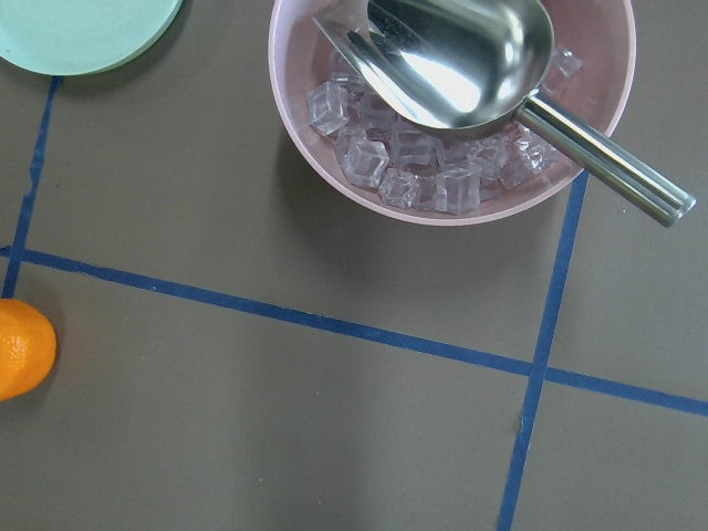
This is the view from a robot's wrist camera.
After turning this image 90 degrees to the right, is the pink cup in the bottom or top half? bottom
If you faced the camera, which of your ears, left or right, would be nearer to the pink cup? left
